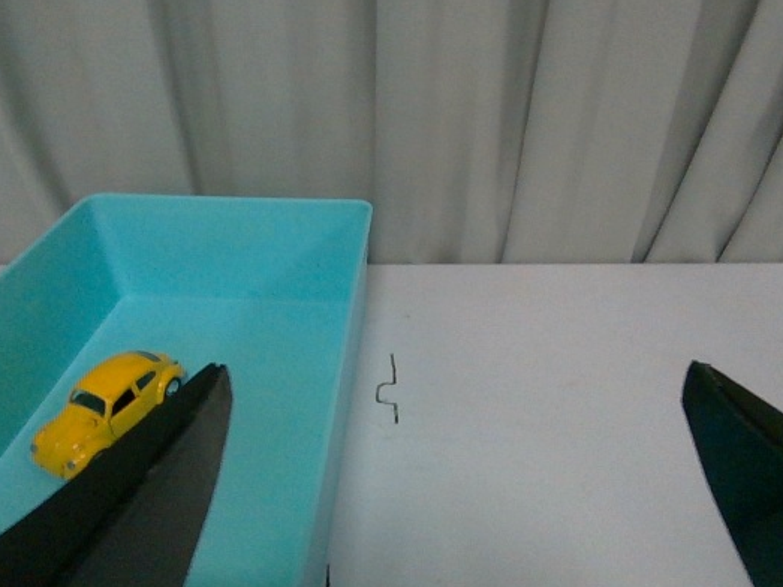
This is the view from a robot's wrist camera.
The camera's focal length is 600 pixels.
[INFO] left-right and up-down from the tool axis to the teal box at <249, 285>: Left 14 centimetres; down 23 centimetres.
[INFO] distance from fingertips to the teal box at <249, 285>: 45 centimetres.
